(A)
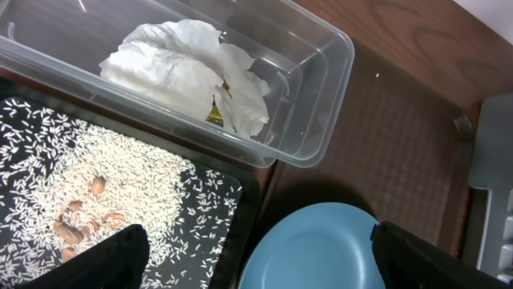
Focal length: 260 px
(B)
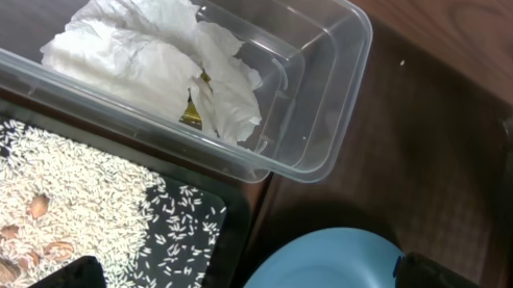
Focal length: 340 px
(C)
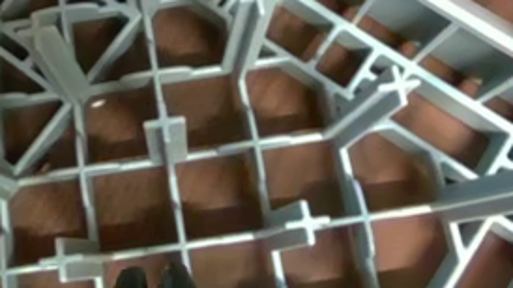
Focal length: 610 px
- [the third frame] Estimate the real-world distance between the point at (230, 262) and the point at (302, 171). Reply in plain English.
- Looks like 5.2 centimetres.
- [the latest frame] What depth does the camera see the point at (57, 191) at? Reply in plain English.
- 27.0 centimetres from the camera.
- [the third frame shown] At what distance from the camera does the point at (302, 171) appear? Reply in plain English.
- Roughly 28.6 centimetres.
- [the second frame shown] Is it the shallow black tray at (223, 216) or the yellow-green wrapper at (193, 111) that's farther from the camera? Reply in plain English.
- The shallow black tray is the farther one.
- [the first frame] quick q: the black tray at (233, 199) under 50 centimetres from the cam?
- yes
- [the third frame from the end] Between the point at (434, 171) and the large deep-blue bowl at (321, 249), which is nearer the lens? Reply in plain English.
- The large deep-blue bowl at (321, 249) is closer.
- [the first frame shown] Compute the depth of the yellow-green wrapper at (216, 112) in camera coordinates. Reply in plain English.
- Estimated at 24.8 centimetres.
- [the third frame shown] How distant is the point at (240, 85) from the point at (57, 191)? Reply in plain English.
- It comes to 9.8 centimetres.
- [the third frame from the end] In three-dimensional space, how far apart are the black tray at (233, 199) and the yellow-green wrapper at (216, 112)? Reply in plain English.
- About 10.6 centimetres.
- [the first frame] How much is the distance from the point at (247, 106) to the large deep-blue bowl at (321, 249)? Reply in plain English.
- My estimate is 19.9 centimetres.
